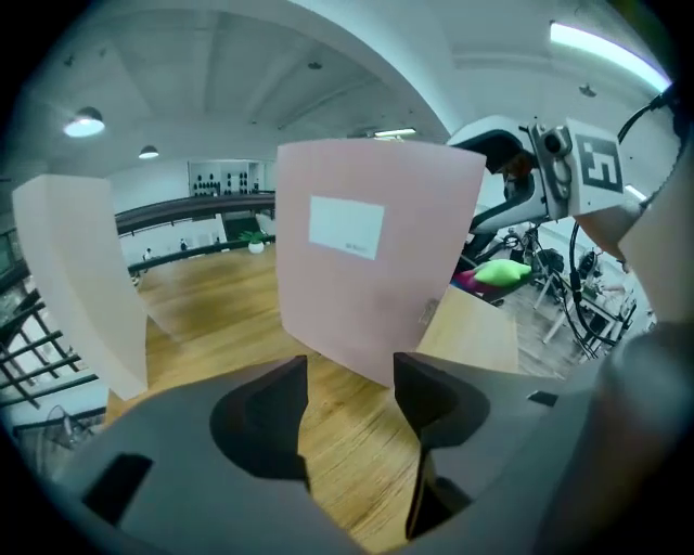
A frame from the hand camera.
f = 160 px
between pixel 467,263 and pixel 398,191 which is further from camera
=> Pixel 467,263
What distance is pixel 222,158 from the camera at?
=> 3.940 m
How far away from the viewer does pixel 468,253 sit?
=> 1.740 m
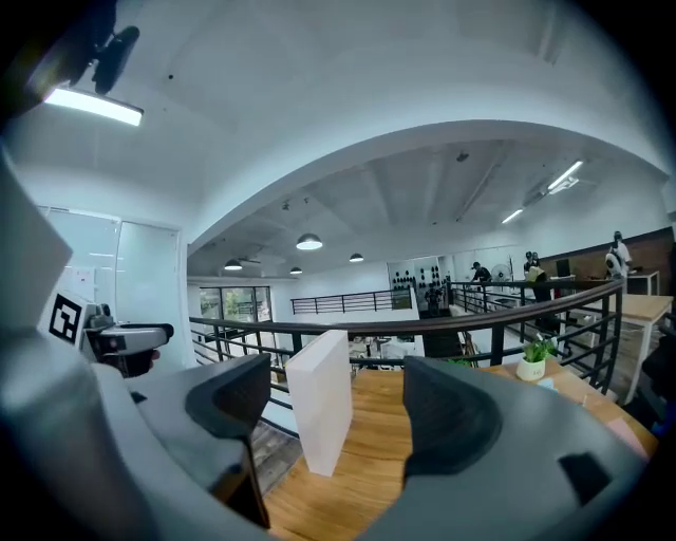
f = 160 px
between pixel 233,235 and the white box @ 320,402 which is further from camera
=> Pixel 233,235
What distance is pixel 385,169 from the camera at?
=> 2.884 m
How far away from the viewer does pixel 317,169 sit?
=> 1.092 m
